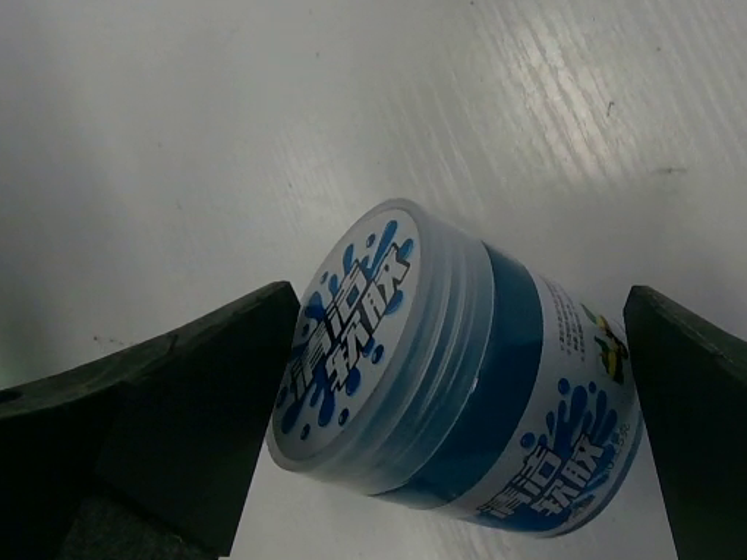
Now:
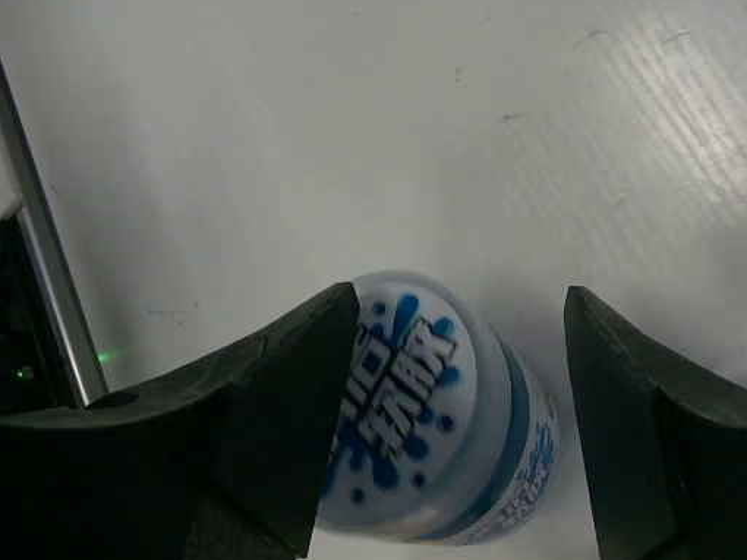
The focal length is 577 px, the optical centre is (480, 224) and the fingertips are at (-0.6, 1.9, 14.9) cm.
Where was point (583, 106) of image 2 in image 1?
out of view
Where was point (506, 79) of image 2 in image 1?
[672, 126]
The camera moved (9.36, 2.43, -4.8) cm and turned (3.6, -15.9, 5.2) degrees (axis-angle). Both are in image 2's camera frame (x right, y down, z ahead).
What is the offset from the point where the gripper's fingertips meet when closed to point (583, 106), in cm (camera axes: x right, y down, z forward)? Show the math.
Same point in image 1: out of view, so can't triangulate
Estimated depth ≈ 19.1 cm
Right of the camera = (x - centre x) × depth / focal length = (583 - 480) × 19.1 / 577 = 3.4 cm
Down from the camera = (y - centre y) × depth / focal length = (106 - 224) × 19.1 / 577 = -3.9 cm
Offset = (right, down, depth) - fingertips = (3.4, -3.9, 19.1) - (-0.6, 1.9, 14.9) = (4.0, -5.8, 4.2) cm
Between the fingers? no
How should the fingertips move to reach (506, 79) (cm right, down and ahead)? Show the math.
Same point in image 1: (672, 126)
Lens distortion: small
Corrected for the turn = (672, 126) rotated by (-3.6, 15.9, -5.2) degrees = (860, 125)
Disparity in x = 860 - 506 = 354 px
Pixels from centre = 860 - 480 = 380 px
Depth = (focal length × move right - pixels from centre × move ahead) / disparity = (577 × 9.36 - 380 × (-4.8)) / 354 = (5400.72 - (-1824)) / 354 = 7224.72 / 354 = 20.4 cm
Right of the camera = (x - centre x) × depth / focal length = (506 - 480) × 20.4 / 577 = 0.9 cm
Down from the camera = (y - centre y) × depth / focal length = (79 - 224) × 20.4 / 577 = -5.1 cm
Offset = (right, down, depth) - fingertips = (0.9, -5.1, 20.4) - (-0.6, 1.9, 14.9) = (1.5, -7.0, 5.5) cm
Between the fingers? no
